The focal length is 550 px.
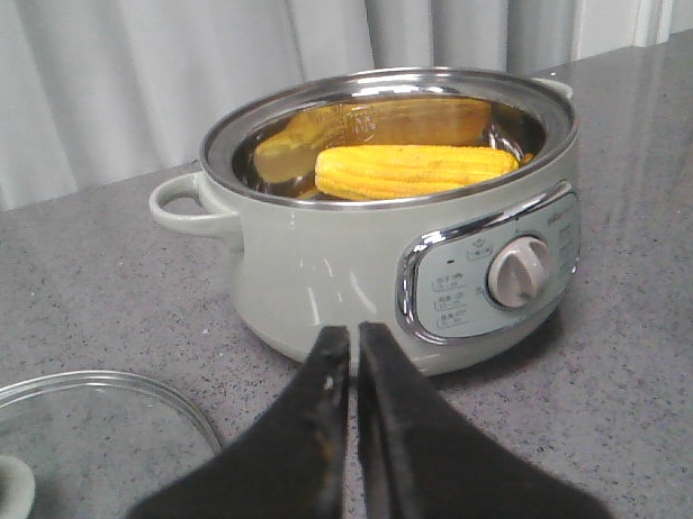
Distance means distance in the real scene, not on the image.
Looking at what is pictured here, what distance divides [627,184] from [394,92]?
262 mm

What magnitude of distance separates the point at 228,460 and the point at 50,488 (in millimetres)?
315

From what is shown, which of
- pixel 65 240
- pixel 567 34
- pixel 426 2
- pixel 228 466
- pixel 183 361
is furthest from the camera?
pixel 567 34

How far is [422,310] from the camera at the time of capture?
284 mm

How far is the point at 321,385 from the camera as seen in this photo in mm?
87

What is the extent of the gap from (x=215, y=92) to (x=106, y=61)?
0.407 ft

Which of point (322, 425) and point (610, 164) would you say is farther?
point (610, 164)

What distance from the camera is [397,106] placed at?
1.464ft

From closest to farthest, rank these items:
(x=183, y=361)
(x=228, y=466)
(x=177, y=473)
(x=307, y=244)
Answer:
(x=228, y=466), (x=307, y=244), (x=177, y=473), (x=183, y=361)

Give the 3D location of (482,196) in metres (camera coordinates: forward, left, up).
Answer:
(0.268, -0.066, 0.031)

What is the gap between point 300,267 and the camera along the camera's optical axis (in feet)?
0.97

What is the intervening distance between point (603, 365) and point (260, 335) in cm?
21.6

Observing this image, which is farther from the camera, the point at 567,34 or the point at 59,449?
the point at 567,34

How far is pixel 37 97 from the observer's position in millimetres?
606

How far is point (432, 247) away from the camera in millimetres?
271

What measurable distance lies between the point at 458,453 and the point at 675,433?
300 millimetres

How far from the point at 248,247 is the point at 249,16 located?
0.43 metres

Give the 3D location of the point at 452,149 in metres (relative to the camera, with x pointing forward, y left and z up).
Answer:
(0.408, -0.079, 0.081)

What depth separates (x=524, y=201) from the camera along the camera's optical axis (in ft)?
0.92

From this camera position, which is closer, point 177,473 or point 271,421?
point 271,421

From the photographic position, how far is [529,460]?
303mm

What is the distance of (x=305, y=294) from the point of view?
303 millimetres

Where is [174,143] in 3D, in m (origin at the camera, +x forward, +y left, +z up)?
(0.695, 0.216, 0.147)
